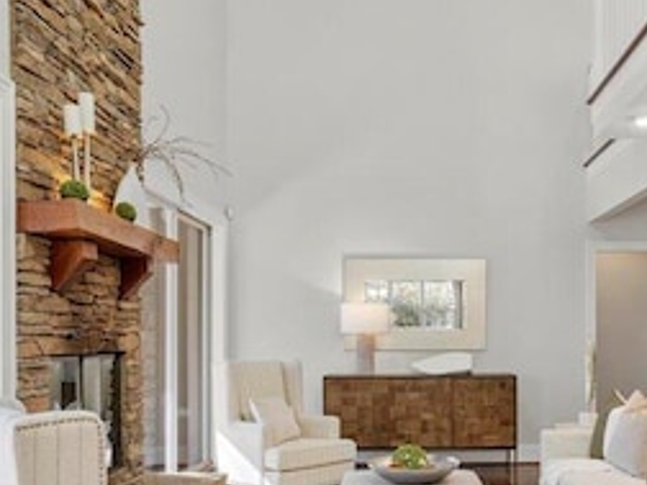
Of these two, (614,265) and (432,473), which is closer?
(432,473)

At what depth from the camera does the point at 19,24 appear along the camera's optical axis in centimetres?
382

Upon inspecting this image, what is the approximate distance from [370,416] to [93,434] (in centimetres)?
503

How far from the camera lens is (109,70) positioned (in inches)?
192

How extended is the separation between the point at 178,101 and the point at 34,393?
10.3 ft

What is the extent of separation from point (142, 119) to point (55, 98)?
141cm

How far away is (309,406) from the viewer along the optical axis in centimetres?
754

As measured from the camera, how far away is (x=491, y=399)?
6.81 m

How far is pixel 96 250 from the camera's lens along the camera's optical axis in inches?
164

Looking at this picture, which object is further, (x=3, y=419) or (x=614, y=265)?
(x=614, y=265)

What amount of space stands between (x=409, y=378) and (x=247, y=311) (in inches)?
65.2

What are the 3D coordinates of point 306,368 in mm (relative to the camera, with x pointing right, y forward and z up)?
(-129, 7557, -1136)

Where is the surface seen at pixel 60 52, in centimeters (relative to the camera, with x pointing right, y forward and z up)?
(-120, 426, 86)

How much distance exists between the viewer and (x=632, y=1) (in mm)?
4846

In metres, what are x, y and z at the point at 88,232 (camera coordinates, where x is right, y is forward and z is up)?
(-1.01, 3.90, 0.03)

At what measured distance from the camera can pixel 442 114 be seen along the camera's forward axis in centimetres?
776

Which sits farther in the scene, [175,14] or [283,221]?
[283,221]

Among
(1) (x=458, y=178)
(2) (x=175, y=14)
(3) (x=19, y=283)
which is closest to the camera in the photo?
(3) (x=19, y=283)

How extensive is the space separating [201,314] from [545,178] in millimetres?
3283

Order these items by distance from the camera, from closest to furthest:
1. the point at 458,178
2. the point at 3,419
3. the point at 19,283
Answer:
the point at 3,419
the point at 19,283
the point at 458,178

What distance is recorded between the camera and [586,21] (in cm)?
773

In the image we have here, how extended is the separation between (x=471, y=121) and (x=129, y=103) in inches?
139

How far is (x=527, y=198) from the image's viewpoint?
299 inches
